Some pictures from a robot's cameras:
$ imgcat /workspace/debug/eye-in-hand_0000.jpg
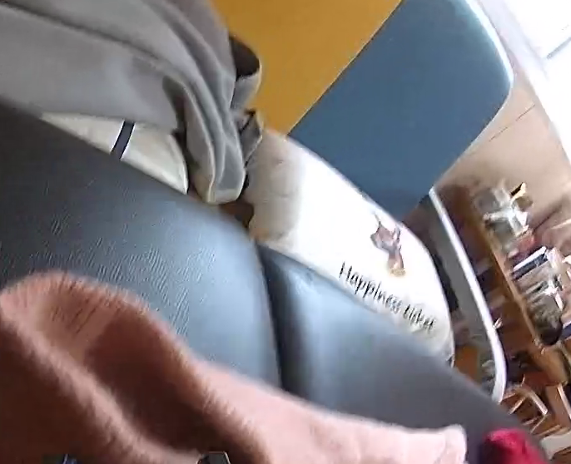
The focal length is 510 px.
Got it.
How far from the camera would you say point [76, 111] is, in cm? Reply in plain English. I'd say 46.9cm.
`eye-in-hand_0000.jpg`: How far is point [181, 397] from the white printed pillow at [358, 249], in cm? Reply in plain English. I get 62.6cm.
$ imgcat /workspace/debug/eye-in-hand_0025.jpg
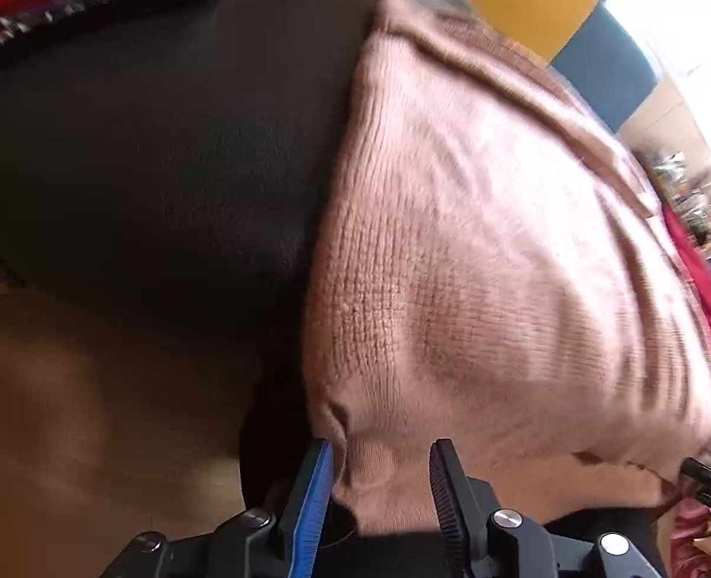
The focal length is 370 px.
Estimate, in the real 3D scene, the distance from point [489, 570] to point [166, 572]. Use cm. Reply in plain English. Roughly 6.7cm.
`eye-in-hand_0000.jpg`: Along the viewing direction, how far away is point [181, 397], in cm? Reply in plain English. Depth: 15.7cm.
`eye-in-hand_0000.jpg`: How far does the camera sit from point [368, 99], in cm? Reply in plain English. Roughly 91.2cm from the viewpoint.
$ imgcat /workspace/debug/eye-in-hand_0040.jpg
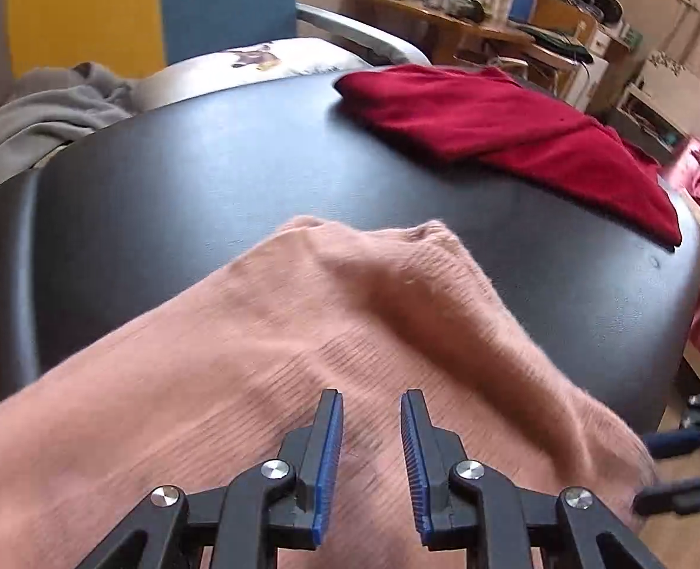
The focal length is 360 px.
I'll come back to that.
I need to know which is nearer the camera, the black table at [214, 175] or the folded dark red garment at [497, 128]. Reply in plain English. Going with the black table.
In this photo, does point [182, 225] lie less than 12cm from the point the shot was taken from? nope
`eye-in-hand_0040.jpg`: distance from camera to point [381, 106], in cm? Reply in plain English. Estimated at 38.9cm.
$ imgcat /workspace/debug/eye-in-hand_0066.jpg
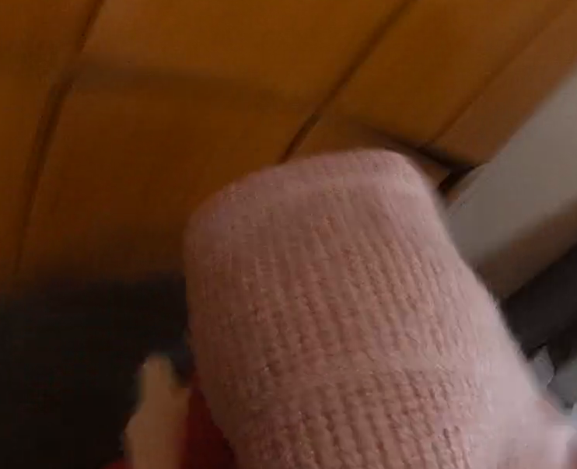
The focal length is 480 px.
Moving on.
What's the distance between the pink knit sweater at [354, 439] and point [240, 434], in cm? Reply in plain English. Approximately 2.8cm.
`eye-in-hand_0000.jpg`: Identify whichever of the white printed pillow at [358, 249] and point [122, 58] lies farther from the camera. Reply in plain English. The white printed pillow at [358, 249], by depth.
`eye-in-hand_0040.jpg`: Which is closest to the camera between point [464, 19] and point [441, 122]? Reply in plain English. Point [441, 122] is closer.
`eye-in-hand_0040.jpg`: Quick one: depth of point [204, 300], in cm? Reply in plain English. Estimated at 19.0cm.
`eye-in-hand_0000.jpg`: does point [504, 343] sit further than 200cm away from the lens nope
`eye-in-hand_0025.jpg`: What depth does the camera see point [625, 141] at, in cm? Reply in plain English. Roughly 120.9cm from the viewpoint.
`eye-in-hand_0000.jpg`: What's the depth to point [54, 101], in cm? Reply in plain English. I'd say 44.8cm.
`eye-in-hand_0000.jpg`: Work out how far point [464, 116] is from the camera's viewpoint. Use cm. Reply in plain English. Somewhere near 101.6cm.
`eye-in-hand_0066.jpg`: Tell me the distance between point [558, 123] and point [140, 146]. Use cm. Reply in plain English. Just about 107.4cm.
